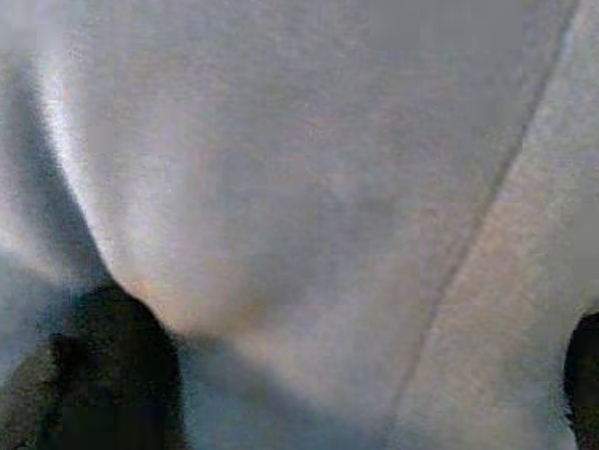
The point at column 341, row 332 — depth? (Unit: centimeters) 8 cm
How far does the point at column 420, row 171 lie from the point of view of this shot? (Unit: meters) 0.07 m
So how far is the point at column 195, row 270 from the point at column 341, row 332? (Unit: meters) 0.02 m
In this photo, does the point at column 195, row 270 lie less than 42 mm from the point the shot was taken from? no
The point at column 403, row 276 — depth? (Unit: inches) 3 in
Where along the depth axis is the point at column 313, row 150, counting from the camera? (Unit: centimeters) 7 cm
